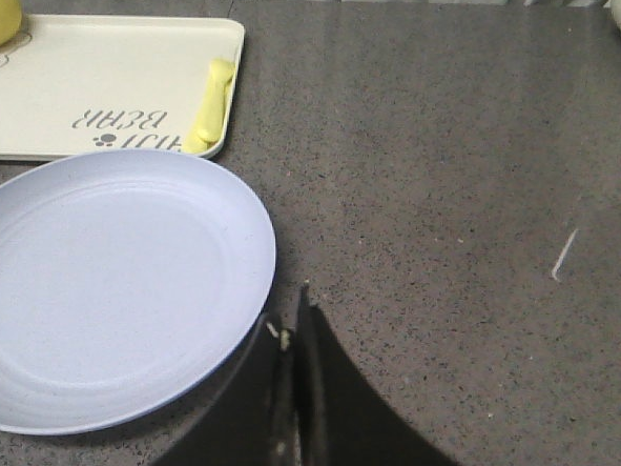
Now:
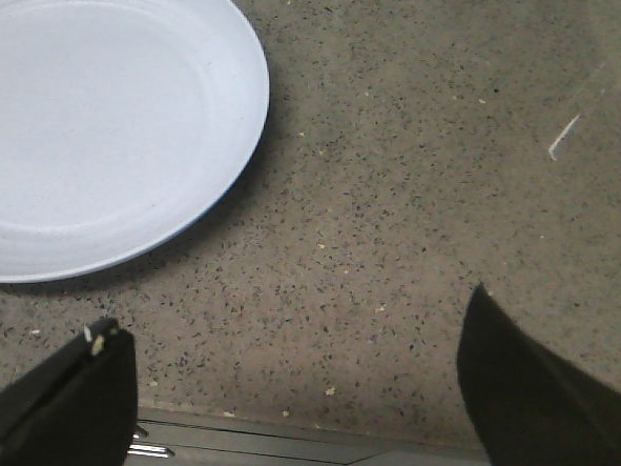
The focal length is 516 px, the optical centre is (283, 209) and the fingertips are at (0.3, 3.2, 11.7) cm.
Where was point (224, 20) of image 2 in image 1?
[235, 193]
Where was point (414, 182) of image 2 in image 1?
[409, 316]
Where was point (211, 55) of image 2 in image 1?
[227, 222]
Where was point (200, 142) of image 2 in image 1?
[220, 296]
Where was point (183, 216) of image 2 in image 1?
[207, 363]
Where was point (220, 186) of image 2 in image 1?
[238, 334]
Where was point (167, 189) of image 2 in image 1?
[193, 339]
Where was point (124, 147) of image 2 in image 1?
[156, 306]
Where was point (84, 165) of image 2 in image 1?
[123, 325]
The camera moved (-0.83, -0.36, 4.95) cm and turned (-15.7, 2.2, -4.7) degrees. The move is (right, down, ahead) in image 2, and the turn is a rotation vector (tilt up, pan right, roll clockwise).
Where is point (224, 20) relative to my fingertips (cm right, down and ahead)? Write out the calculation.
Match in image 1: (235, 193)
Lens distortion: small
Corrected for the turn = (235, 193) rotated by (15.7, -2.2, 4.7) degrees = (220, 41)
Disparity in y = 41 - 20 = 21 px
Pixels from centre = 41 - 209 = -168 px
Depth = (focal length * move down - pixels from centre * move ahead) / disparity = (516 * (-0.36) - (-168) * 4.95) / 21 = (-185.76 - (-831.6)) / 21 = 645.84 / 21 = 30.8 cm
Right of the camera = (x - centre x) * depth / focal length = (224 - 283) * 30.8 / 516 = -3.5 cm
Down from the camera = (y - centre y) * depth / focal length = (20 - 209) * 30.8 / 516 = -11.3 cm
Offset = (right, down, depth) - fingertips = (-3.5, -11.3, 30.8) - (0.3, 3.2, 11.7) = (-3.8, -14.5, 19.1) cm
Would closing now pinch that exact spot? no
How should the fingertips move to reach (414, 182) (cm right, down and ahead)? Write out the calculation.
Match in image 1: (409, 316)
Lens distortion: small
Corrected for the turn = (409, 316) rotated by (15.7, -2.2, 4.7) degrees = (383, 182)
Disparity in x = 383 - 414 = -31 px
Pixels from centre = 383 - 283 = 100 px
Depth = (focal length * move right - pixels from centre * move ahead) / disparity = (516 * (-0.83) - 100 * 4.95) / (-31) = (-428.28 - 495) / (-31) = -923.28 / (-31) = 29.8 cm
Right of the camera = (x - centre x) * depth / focal length = (414 - 283) * 29.8 / 516 = 7.6 cm
Down from the camera = (y - centre y) * depth / focal length = (182 - 209) * 29.8 / 516 = -1.6 cm
Offset = (right, down, depth) - fingertips = (7.6, -1.6, 29.8) - (0.3, 3.2, 11.7) = (7.3, -4.8, 18.1) cm
Would closing now pinch that exact spot? no
